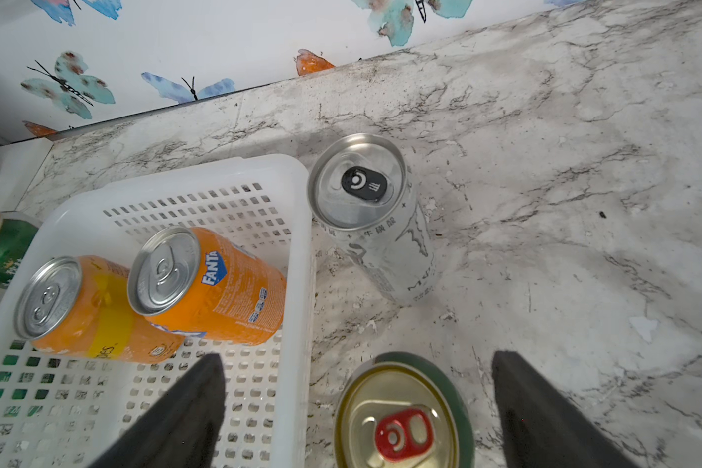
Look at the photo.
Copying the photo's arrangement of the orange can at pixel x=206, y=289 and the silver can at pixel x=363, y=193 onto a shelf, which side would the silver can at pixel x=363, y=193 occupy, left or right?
right

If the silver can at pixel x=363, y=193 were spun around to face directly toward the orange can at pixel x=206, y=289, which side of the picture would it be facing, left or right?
left

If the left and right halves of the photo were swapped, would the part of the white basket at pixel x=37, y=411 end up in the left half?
no

